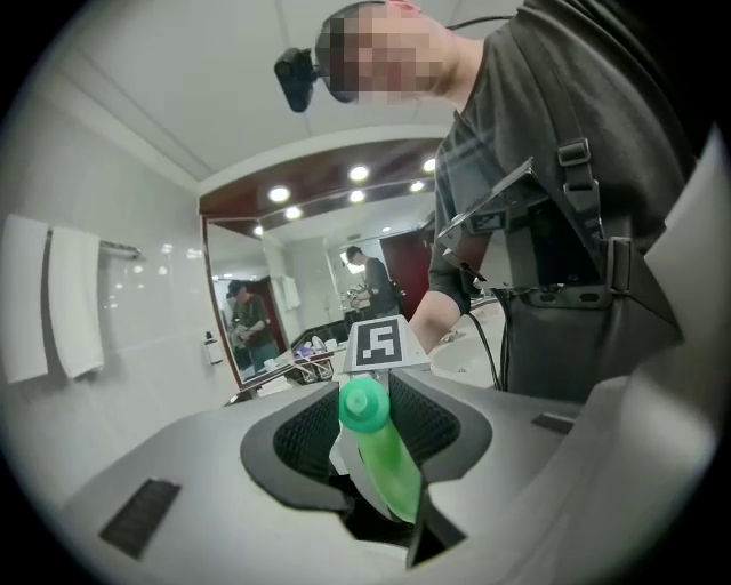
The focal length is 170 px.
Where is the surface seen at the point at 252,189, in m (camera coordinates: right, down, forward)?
(-0.622, -0.572, 0.804)

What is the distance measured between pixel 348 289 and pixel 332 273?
341mm

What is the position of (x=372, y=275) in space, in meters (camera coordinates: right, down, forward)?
(0.155, -0.189, 2.444)

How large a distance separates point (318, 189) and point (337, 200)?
22.0 cm

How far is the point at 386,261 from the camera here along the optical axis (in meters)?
2.481

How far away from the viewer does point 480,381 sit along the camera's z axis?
0.637 m

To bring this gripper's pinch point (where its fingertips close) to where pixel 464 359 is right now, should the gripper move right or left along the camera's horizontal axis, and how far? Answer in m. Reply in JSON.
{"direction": "right", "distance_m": 0.569}

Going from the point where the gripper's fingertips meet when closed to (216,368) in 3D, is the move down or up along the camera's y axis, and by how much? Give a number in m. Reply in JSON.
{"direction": "down", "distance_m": 0.364}

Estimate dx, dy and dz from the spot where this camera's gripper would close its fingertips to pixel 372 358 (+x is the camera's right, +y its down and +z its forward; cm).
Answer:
(0.4, 2.1, 6.8)

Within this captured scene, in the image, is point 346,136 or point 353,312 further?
point 353,312

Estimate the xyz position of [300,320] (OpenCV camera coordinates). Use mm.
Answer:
(-867, 446, 2345)

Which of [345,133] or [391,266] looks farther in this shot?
[391,266]

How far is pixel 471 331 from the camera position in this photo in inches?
42.83

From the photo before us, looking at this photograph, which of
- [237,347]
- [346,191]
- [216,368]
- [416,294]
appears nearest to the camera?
[216,368]

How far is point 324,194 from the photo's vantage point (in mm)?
1070

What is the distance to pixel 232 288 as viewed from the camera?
3.256 feet

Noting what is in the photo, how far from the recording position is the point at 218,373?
69.7cm

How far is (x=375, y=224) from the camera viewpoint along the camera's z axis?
242.8 centimetres

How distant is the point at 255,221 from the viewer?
1094 mm

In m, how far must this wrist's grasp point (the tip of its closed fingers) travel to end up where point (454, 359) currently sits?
0.991

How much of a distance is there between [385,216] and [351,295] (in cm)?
124.6

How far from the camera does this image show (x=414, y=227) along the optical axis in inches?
99.15

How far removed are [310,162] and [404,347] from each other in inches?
40.64

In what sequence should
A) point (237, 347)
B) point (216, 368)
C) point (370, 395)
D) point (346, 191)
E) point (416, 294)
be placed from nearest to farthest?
point (370, 395) → point (216, 368) → point (237, 347) → point (346, 191) → point (416, 294)

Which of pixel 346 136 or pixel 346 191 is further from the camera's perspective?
pixel 346 191

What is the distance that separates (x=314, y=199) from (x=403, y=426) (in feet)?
4.126

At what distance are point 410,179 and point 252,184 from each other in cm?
104.5
